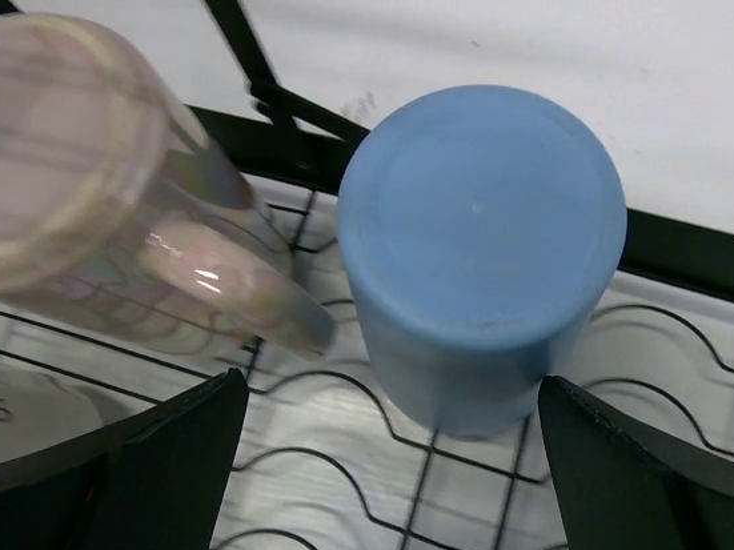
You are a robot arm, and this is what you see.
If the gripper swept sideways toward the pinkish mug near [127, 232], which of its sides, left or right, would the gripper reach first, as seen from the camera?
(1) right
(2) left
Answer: (1)
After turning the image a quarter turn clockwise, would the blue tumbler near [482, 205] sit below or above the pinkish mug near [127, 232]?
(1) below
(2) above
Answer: (1)
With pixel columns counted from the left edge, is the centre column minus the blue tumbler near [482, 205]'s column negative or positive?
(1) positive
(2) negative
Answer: (2)
